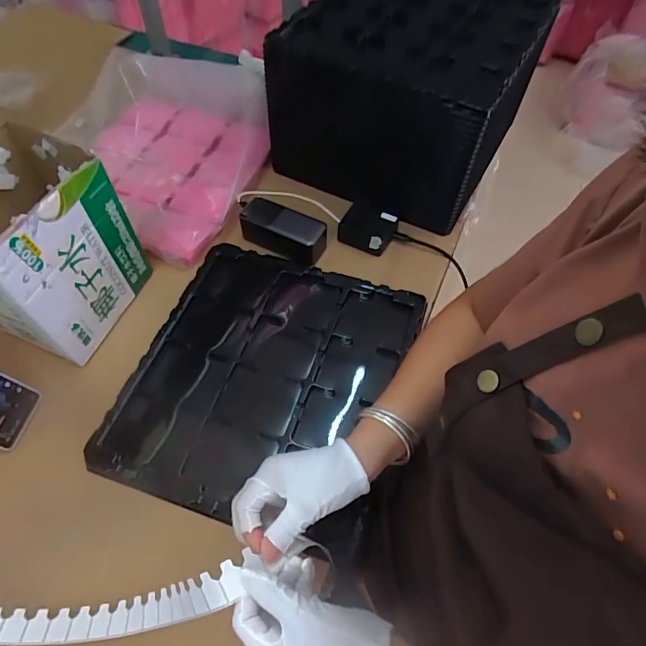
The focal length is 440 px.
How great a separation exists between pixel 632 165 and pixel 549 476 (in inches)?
7.79

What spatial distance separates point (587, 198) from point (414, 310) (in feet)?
1.104

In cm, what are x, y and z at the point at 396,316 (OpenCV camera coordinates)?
(10.3, -0.7, 62.6)

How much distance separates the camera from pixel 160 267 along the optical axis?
68.5 cm

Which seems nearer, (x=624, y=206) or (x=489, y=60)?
(x=624, y=206)

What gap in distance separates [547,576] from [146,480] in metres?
0.413

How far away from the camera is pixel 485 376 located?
32.1 cm

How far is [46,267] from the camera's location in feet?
1.597

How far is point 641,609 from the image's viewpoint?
0.702 ft

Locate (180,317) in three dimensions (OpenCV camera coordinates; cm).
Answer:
(-20.3, -0.7, 62.8)

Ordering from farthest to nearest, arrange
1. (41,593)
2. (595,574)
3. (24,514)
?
(24,514)
(41,593)
(595,574)

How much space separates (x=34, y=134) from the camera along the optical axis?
542mm

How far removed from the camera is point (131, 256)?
62.1 centimetres

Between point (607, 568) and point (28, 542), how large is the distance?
0.530m

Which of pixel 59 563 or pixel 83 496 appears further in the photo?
pixel 83 496

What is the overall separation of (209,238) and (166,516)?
0.407 meters

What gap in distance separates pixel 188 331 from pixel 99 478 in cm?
21.8

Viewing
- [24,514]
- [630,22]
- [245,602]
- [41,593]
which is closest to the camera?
[245,602]

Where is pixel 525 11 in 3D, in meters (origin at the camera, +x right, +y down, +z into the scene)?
(0.322, -0.495, 0.746)

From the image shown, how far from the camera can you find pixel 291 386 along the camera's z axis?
1.871ft

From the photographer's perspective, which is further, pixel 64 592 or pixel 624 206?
pixel 64 592

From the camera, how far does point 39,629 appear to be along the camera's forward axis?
398mm

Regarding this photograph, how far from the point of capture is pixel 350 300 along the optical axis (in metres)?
0.649
